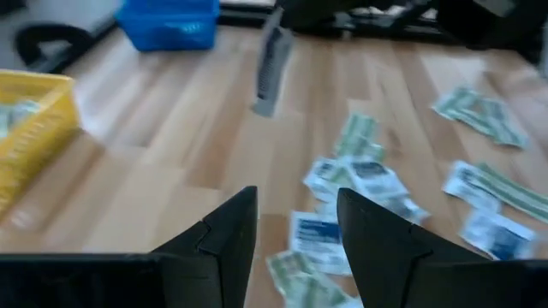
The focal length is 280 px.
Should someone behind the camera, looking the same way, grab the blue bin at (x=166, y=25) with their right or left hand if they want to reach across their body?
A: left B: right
B
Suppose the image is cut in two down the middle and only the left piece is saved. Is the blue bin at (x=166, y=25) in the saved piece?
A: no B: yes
B
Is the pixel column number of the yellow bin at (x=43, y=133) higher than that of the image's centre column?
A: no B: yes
A
